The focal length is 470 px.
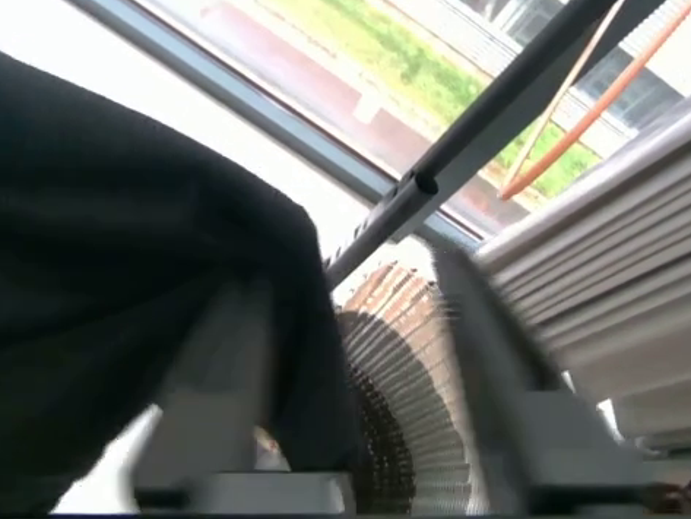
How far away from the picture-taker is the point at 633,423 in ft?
4.75

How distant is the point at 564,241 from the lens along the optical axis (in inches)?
43.86

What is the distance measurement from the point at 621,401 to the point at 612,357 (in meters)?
0.22

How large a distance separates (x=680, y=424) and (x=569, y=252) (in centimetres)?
70.5

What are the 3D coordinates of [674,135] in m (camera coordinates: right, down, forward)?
(0.619, -0.236, 0.934)

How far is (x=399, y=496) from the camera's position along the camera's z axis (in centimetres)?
96.6

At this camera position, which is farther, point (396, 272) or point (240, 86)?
point (240, 86)

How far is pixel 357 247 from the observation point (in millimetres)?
583

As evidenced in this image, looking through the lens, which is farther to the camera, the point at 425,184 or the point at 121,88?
the point at 121,88

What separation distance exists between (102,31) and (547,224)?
1.23 meters

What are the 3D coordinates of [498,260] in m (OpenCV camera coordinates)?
(0.379, 0.001, 1.218)

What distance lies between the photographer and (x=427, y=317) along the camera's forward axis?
88.0 cm

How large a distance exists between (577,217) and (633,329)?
33.8 cm

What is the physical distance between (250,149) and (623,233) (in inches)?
35.04

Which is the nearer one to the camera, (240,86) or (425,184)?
(425,184)

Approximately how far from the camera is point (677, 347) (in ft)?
3.98

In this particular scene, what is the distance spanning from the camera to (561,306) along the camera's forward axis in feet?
3.97

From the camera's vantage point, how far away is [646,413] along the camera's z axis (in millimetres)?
1422

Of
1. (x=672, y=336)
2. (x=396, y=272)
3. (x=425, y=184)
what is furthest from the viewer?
(x=672, y=336)

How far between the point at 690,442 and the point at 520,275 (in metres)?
0.76

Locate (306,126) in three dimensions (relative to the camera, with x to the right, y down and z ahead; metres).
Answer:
(-0.112, -0.364, 1.280)

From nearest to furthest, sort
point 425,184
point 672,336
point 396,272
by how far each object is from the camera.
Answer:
point 425,184 < point 396,272 < point 672,336

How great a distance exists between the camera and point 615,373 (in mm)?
1329
